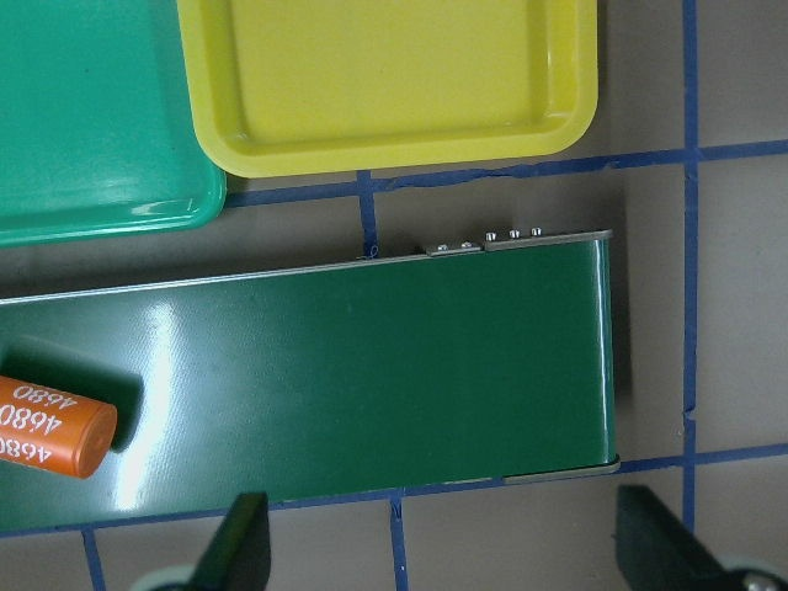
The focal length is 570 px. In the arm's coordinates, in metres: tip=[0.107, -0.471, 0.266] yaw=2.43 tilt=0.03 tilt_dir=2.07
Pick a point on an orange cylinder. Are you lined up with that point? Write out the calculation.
Orange cylinder: at (58, 431)
Spot straight below the gripper: (406, 348)
Offset right in the image ≈ -0.209 m
Offset up in the image ≈ -0.041 m
Image right, in the arm's axes = (cos(yaw), sin(yaw)) = (cos(2.43), sin(2.43)) = (-0.757, 0.653)
Image up, in the arm's axes = (-sin(yaw), cos(yaw)) = (-0.653, -0.757)
Move = offset right × image right + offset up × image up = -0.209 × (-0.757, 0.653) + (-0.041) × (-0.653, -0.757) = (0.185, -0.105) m
Target = tip + move = (0.107, -0.471) + (0.185, -0.105) = (0.292, -0.576) m
Distance to move = √(0.185² + (-0.105)²) = 0.213 m
Lined up (within 0.02 m)? 0.213 ≥ 0.02, so no
